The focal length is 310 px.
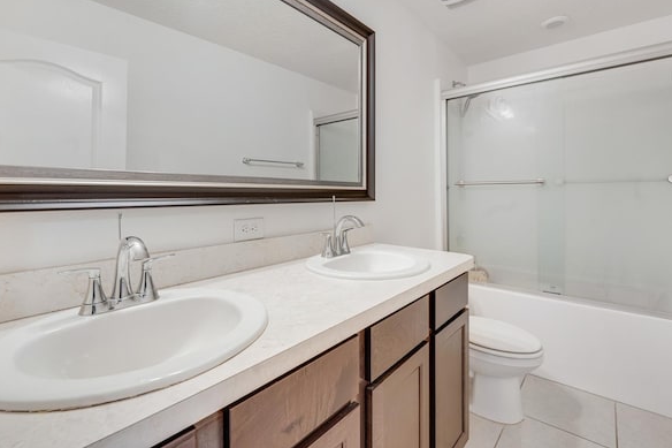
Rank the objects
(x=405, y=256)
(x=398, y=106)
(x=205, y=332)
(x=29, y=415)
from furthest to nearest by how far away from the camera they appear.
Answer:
(x=398, y=106) > (x=405, y=256) > (x=205, y=332) > (x=29, y=415)

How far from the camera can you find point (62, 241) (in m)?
0.75

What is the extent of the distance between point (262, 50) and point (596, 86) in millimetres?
1979

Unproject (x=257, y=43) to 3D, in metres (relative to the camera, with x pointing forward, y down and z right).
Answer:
(1.11, -0.65, -0.28)

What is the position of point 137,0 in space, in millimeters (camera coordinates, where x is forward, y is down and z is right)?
(843, -608, -538)

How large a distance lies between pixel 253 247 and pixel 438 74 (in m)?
1.99

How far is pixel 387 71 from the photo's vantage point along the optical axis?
5.67ft

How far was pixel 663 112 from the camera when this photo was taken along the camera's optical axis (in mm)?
1631

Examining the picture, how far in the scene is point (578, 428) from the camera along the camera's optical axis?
1443 millimetres

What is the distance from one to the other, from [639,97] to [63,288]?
2690 millimetres

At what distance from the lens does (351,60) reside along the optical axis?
147 centimetres

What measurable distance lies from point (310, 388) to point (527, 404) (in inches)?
63.4

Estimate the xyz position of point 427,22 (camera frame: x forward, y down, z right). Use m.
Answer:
(2.03, -1.36, 0.62)

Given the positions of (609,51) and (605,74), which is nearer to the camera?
(605,74)

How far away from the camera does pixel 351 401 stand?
710mm

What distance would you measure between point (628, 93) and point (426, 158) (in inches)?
46.7

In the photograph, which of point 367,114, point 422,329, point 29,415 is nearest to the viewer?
point 29,415

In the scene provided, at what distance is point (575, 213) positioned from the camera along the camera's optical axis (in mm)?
1916

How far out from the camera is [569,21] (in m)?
1.99

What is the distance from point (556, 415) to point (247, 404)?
1.75m

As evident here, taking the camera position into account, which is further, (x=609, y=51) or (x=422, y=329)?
(x=609, y=51)

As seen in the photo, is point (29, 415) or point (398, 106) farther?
point (398, 106)

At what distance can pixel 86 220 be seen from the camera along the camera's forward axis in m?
0.78
